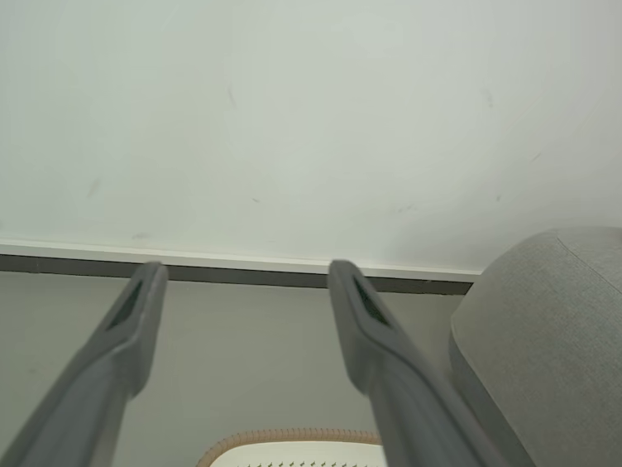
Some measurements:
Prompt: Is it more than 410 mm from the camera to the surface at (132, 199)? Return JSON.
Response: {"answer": true}

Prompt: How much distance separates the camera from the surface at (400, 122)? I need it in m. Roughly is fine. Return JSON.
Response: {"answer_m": 0.72}

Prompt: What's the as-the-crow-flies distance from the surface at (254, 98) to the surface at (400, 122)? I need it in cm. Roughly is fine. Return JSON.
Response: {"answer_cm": 25}

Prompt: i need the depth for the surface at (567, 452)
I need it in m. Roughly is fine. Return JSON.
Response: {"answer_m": 0.52}

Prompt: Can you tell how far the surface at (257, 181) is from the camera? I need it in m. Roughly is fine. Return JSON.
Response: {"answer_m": 0.71}

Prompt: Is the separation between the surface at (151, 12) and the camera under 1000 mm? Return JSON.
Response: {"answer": true}

